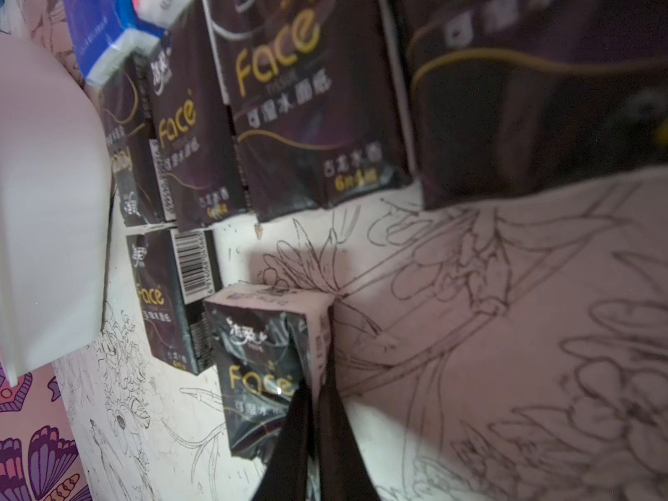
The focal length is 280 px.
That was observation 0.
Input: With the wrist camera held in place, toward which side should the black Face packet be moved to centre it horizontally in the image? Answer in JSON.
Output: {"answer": "right"}
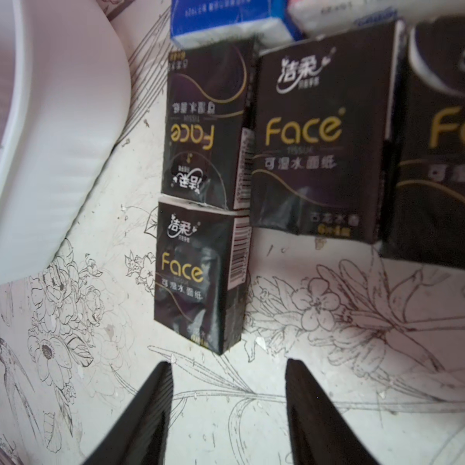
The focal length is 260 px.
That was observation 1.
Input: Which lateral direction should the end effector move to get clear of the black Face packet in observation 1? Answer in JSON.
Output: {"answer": "left"}
